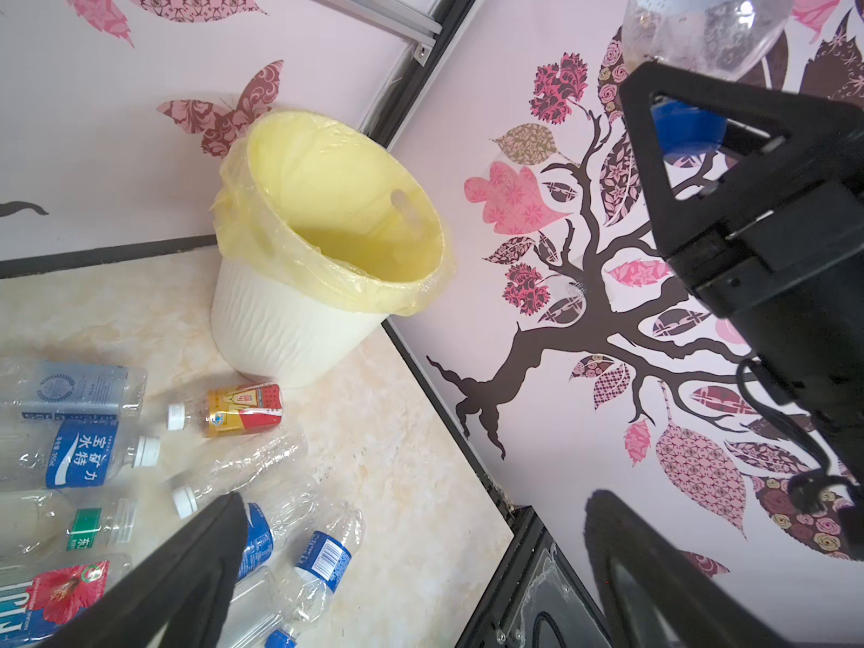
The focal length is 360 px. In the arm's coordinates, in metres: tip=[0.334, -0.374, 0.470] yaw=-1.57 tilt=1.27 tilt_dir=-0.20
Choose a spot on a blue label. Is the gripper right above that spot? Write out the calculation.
Blue label: at (84, 441)
Going straight down, the gripper lands at: (170, 632)
Error right in the image ≈ -0.139 m
Error up in the image ≈ 0.130 m
Image right, in the arm's axes = (cos(yaw), sin(yaw)) = (cos(-1.57), sin(-1.57)) = (0.001, -1.000)
Image up, in the arm's axes = (-sin(yaw), cos(yaw)) = (1.000, 0.001)
Move = error right * image right + error up * image up = -0.139 * (0.001, -1.000) + 0.130 * (1.000, 0.001) = (0.130, 0.139) m
New position = tip + move = (0.334, -0.374) + (0.130, 0.139) = (0.464, -0.235) m
Distance to move = sqrt(0.130^2 + 0.139^2) = 0.190 m
Lined up (within 0.02 m)? 0.190 >= 0.02, so no
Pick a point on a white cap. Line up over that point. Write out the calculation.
White cap: at (149, 444)
Going straight down, the gripper lands at: (170, 632)
Error right in the image ≈ -0.087 m
Error up in the image ≈ 0.146 m
Image right, in the arm's axes = (cos(yaw), sin(yaw)) = (cos(-1.57), sin(-1.57)) = (0.001, -1.000)
Image up, in the arm's axes = (-sin(yaw), cos(yaw)) = (1.000, 0.001)
Move = error right * image right + error up * image up = -0.087 * (0.001, -1.000) + 0.146 * (1.000, 0.001) = (0.146, 0.087) m
New position = tip + move = (0.334, -0.374) + (0.146, 0.087) = (0.480, -0.287) m
Distance to move = sqrt(0.146^2 + 0.087^2) = 0.170 m
Lined up before moving (within 0.02 m)? 0.170 >= 0.02, so no
